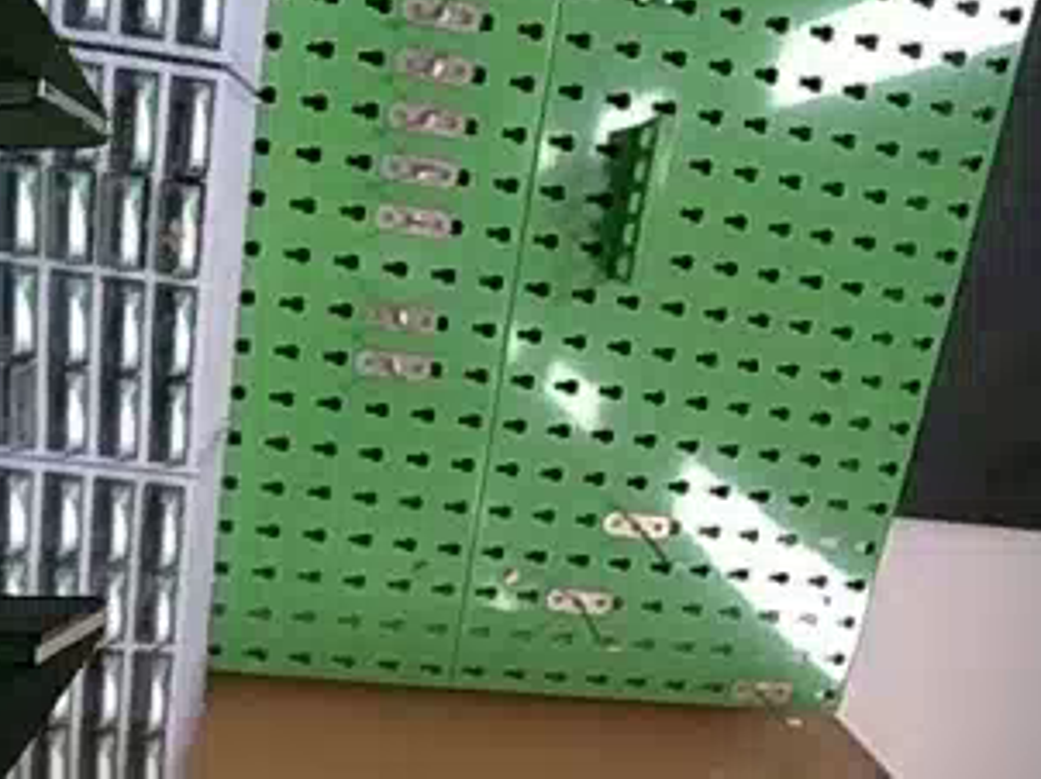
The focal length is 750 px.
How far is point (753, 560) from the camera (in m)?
0.869
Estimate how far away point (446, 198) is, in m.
0.752
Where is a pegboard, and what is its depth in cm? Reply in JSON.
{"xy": [570, 511], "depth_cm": 83.5}
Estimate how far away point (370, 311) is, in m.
0.769
